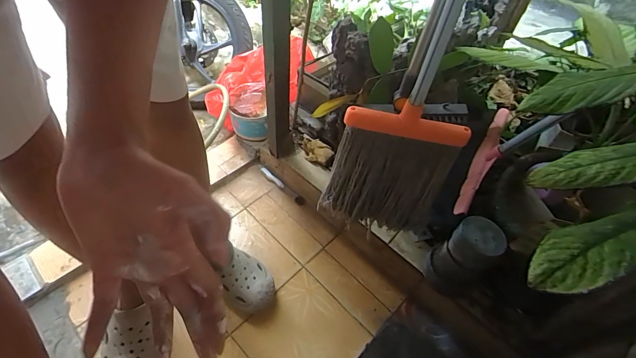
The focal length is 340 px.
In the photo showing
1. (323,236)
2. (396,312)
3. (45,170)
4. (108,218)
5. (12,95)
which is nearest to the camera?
(108,218)

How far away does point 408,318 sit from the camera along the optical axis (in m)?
0.89

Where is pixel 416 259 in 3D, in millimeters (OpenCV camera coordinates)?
(245, 201, 875)

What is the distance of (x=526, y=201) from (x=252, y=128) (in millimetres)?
741

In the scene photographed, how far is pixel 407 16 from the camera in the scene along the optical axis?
1.29 meters

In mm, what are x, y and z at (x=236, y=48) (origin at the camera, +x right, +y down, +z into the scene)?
(-320, -508, 1307)

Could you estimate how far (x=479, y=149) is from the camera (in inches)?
33.25

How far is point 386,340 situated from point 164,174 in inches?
31.87

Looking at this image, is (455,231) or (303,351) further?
(303,351)

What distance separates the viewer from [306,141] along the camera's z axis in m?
1.06

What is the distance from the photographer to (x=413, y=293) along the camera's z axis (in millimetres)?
897

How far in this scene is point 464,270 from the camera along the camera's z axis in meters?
0.76

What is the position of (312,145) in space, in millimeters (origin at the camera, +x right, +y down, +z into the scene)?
(-18, -103, 1049)

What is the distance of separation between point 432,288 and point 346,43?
0.62 meters

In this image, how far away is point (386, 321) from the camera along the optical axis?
34.32 inches

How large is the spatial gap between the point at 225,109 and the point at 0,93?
0.66m

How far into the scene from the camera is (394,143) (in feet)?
1.99

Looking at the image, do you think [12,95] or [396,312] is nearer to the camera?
[12,95]

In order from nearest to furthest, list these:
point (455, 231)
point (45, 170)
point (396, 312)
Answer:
point (45, 170) < point (455, 231) < point (396, 312)

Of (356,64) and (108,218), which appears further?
(356,64)

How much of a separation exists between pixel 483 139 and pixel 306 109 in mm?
506

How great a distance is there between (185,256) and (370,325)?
0.72 m

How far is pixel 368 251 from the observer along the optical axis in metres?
0.95
